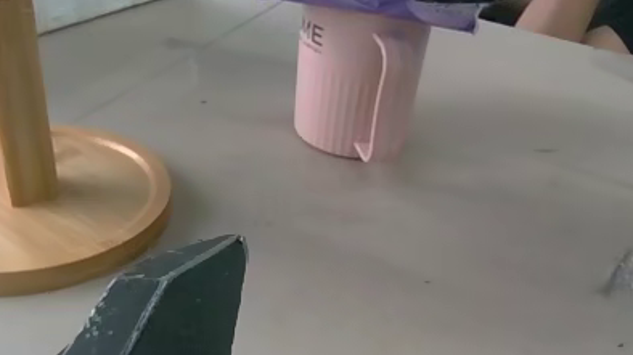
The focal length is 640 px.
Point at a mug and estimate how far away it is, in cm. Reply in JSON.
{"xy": [357, 85], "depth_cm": 36.1}
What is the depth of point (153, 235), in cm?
29.5
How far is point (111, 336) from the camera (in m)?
0.066
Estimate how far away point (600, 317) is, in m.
0.306
